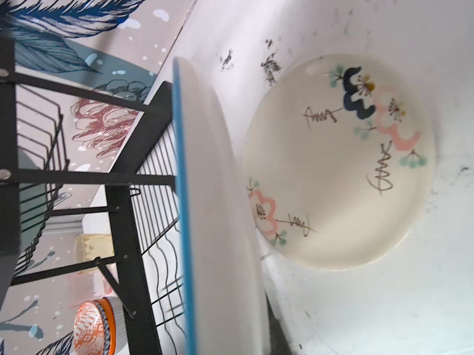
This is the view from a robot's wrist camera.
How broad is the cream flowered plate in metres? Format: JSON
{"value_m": 0.191}
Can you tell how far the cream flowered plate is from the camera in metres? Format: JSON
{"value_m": 0.251}
